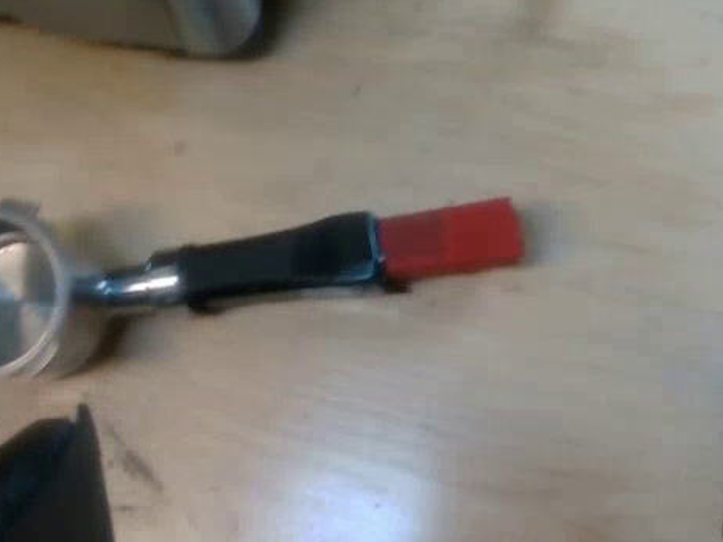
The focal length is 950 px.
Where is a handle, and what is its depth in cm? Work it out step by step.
Position in the image: (334, 249)
Edges: (176, 272), (377, 246)
Apparent size = √((377 − 176)² + (272 − 246)²) = 203 px
True size ≈ 7.1 cm
Depth = focal length × true size / apparent size = 950 × 7.1 / 203 = 33.2 cm
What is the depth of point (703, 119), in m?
0.34
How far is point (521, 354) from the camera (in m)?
0.33
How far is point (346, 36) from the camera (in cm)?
36.7
